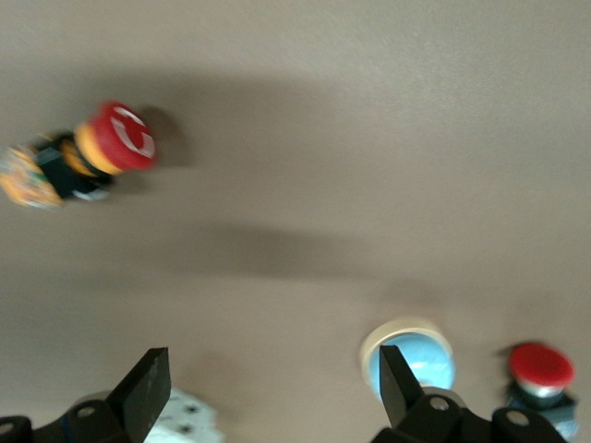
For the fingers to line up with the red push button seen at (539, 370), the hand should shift 182mm right.
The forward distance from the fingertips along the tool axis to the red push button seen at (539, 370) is 78mm.
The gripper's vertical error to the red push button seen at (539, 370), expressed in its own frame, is 54mm down.
